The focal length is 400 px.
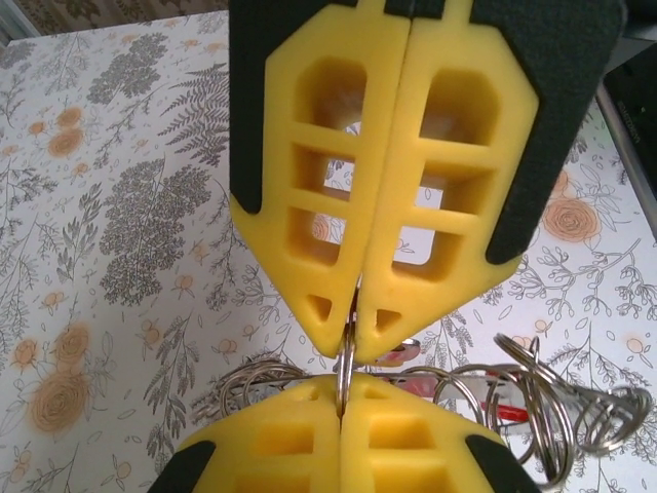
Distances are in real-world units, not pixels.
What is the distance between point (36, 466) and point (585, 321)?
381 millimetres

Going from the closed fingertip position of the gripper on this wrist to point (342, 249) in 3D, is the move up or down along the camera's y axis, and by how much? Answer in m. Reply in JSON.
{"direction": "up", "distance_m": 0.034}

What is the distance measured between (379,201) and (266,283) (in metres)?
0.25

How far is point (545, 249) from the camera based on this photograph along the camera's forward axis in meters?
0.29

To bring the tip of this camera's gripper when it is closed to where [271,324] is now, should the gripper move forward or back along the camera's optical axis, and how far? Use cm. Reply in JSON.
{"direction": "forward", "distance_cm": 20.0}

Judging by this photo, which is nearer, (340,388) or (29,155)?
(340,388)

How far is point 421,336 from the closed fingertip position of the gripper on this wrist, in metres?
0.19

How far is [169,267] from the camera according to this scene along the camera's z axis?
1.089 feet

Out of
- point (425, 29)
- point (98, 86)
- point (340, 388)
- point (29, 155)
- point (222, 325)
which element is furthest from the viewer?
point (98, 86)

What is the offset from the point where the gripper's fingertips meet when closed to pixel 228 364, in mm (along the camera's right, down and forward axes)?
(-76, 49, 191)

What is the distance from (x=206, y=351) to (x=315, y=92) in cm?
26.1

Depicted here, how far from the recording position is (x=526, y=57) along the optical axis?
54 millimetres

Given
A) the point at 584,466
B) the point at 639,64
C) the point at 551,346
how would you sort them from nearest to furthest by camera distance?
the point at 584,466 < the point at 551,346 < the point at 639,64

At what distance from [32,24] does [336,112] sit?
75.8 cm

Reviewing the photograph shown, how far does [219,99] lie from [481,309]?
13.39 inches

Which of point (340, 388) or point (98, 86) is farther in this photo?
point (98, 86)

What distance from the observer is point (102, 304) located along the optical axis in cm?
32.5

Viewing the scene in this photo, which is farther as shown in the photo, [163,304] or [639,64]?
[639,64]

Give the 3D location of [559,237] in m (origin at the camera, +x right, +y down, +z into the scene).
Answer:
(0.168, -0.007, 0.293)

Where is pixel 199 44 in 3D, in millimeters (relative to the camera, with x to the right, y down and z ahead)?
(-162, -248, 487)

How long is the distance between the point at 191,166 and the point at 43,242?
0.498ft

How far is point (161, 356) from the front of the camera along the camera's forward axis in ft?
0.97

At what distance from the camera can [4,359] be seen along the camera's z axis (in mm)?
313

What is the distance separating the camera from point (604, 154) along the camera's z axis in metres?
0.32

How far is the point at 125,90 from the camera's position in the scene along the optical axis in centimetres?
46.3

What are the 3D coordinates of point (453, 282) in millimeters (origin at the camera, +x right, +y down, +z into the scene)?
(22, 6, 71)

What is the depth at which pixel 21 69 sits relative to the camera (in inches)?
20.53
